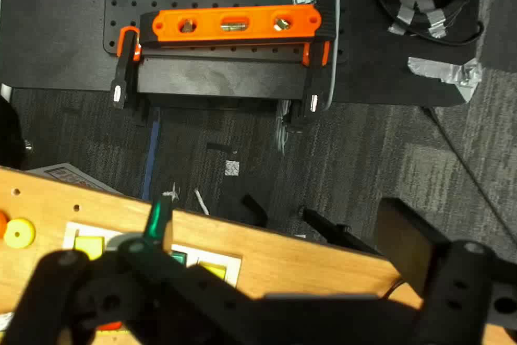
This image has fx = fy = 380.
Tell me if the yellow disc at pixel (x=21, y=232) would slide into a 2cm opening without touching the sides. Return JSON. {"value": false}
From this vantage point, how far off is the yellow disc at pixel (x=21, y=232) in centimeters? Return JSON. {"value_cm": 48.3}
